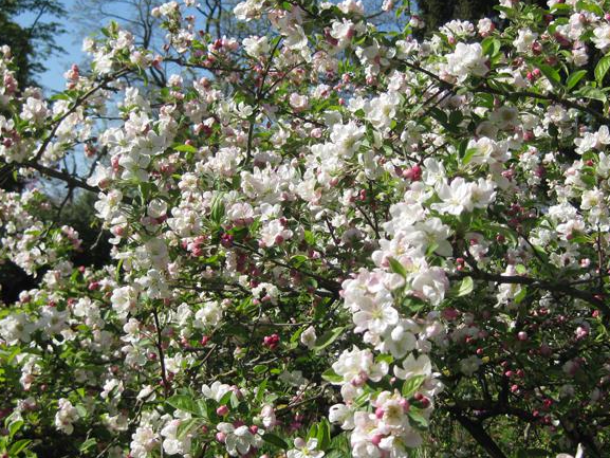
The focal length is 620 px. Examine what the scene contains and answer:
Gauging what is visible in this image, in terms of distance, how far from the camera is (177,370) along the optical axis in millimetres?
2234

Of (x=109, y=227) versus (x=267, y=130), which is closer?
(x=109, y=227)

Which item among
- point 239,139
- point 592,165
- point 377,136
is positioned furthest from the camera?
point 239,139

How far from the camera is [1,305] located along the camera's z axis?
168 inches

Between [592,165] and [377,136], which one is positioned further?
[592,165]

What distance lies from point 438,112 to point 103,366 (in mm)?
1671

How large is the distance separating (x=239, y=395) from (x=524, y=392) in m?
1.37

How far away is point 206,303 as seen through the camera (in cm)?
236

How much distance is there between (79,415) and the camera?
2.27 meters

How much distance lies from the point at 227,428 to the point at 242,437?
4 cm

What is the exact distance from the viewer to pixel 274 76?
312 cm

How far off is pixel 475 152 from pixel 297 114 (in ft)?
5.77

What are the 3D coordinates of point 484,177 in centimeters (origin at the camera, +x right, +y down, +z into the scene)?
(46, -13, 157)

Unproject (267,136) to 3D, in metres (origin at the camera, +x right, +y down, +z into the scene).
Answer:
(-0.17, -0.43, 2.95)

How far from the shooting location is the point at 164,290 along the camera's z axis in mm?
2030

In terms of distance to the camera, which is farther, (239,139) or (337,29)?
(239,139)

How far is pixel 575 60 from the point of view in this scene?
6.77 ft

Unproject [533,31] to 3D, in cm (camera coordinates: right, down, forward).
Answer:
(81, -70, 216)

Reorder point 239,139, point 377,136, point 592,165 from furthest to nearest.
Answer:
point 239,139 > point 592,165 > point 377,136

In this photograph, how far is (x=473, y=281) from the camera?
4.39ft

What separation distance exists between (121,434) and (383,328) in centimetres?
153

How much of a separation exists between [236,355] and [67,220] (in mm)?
9353

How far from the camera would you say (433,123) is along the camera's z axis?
226 cm
